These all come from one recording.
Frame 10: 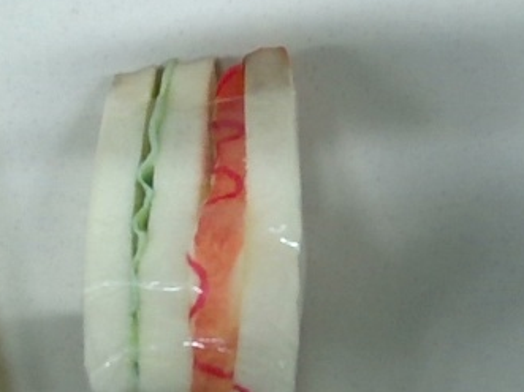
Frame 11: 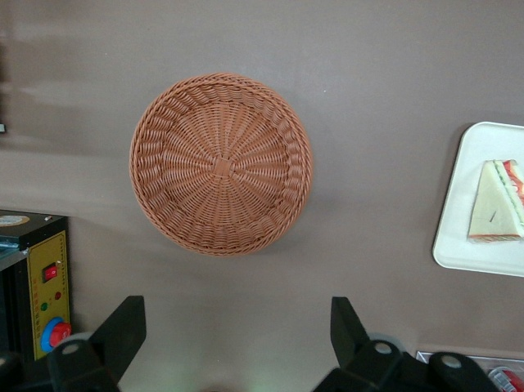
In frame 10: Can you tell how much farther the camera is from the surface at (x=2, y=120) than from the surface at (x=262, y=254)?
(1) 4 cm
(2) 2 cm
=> (1)
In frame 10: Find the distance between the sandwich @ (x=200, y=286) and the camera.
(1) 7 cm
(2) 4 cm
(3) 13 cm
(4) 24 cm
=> (3)
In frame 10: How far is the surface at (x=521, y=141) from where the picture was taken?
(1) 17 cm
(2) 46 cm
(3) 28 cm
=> (1)
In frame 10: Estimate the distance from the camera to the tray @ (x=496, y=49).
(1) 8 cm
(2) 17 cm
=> (2)
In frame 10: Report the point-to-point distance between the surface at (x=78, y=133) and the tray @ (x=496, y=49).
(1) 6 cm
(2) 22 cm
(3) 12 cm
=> (3)
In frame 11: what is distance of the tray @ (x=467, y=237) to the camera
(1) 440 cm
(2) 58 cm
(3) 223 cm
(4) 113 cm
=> (2)
